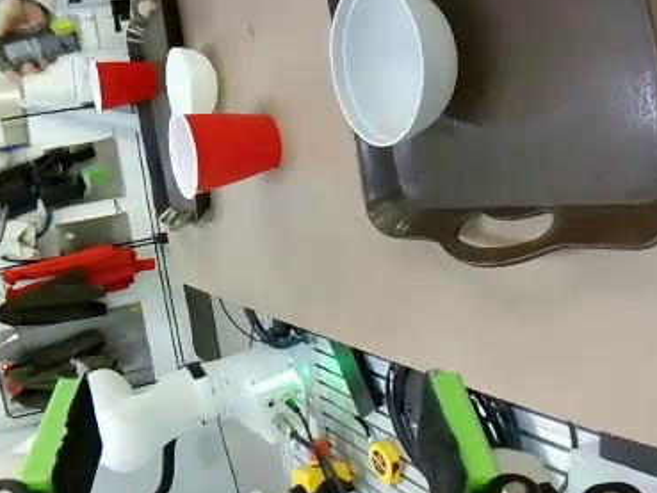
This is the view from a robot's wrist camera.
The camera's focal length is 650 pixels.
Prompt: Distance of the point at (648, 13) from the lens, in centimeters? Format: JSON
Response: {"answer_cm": 28.1}

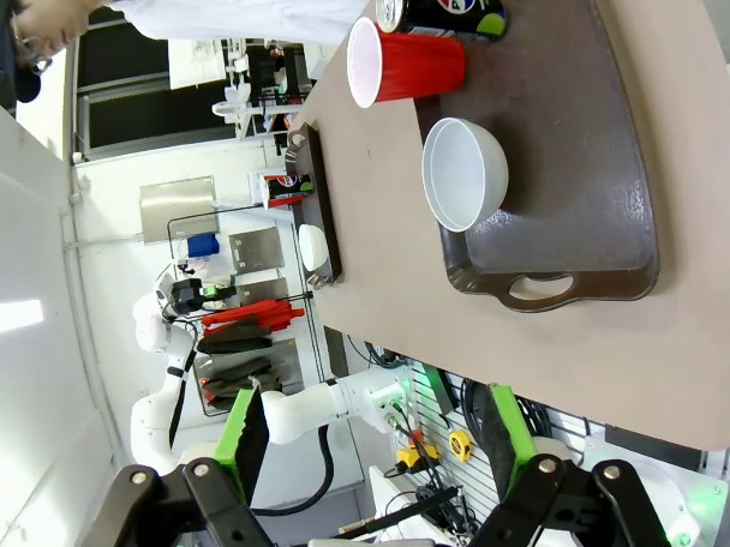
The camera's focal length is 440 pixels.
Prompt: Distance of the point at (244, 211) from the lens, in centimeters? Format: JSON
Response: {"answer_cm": 452.2}

